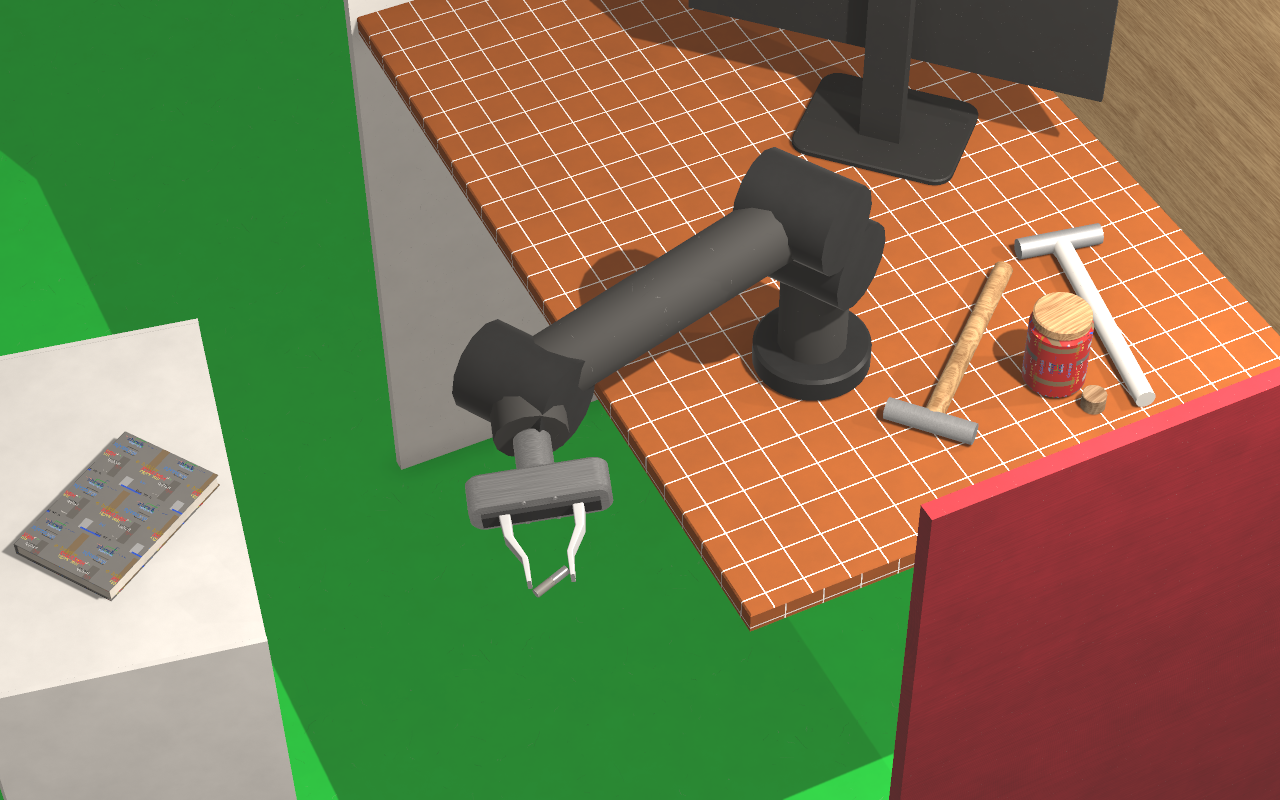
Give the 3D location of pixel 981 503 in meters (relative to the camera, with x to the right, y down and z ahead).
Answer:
(0.304, 0.092, 2.296)

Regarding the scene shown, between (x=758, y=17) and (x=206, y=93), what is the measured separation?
1.878 meters

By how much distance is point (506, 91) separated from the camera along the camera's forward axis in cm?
349.7

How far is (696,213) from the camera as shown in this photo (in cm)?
332.7

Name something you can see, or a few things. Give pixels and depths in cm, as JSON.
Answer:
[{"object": "jar", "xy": [1058, 344], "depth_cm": 302.7}]

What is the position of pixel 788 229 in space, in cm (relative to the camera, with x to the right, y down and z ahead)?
(16.5, -19.0, 287.3)

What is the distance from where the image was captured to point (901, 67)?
3.310 metres

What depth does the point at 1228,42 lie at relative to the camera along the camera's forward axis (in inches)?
144.90

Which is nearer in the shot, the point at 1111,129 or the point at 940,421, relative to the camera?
the point at 940,421

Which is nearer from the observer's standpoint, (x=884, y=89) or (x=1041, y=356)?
(x=1041, y=356)

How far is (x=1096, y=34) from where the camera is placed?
3.195 meters

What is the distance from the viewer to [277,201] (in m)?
4.753

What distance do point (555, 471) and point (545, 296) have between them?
18.96 inches

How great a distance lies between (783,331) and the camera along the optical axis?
3.080 meters

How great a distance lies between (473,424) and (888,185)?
1.161 m

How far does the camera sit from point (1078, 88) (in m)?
3.264

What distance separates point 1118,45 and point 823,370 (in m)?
1.139
